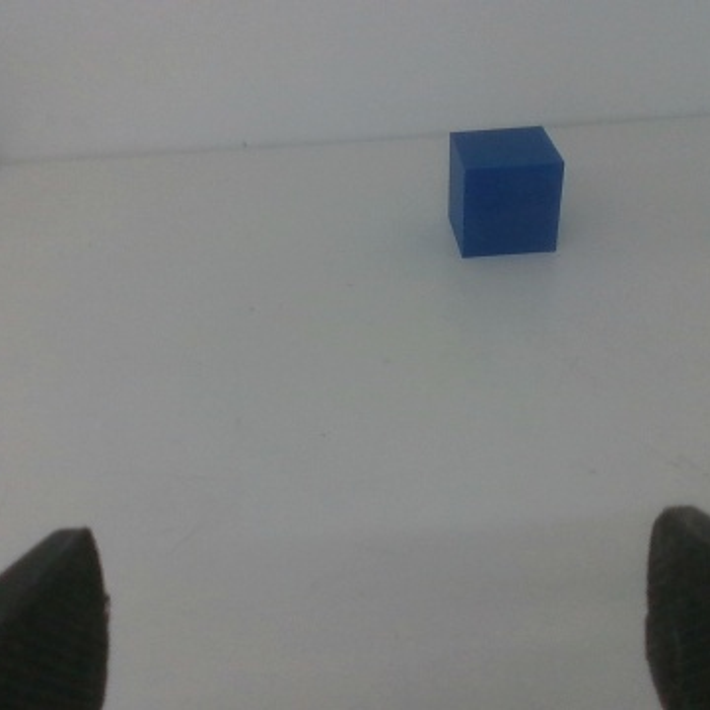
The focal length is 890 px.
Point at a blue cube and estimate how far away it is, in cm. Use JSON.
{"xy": [505, 160], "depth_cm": 44.1}
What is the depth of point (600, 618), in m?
0.282
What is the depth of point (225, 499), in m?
0.335
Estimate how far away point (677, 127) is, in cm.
60.5
